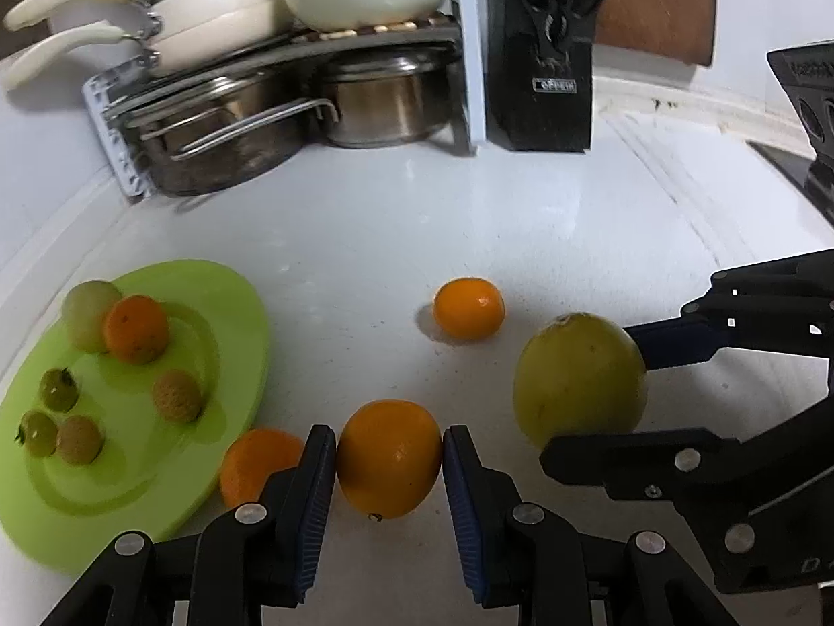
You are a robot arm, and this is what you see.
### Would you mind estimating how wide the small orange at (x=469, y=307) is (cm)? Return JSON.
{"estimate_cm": 3.6}

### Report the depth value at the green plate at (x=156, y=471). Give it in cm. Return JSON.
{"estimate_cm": 17.2}

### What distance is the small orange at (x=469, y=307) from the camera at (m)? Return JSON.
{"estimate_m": 0.195}

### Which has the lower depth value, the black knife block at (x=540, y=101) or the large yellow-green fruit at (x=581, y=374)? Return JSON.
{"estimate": "large yellow-green fruit"}

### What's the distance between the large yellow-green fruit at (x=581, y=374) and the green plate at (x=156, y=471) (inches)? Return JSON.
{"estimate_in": 7.5}

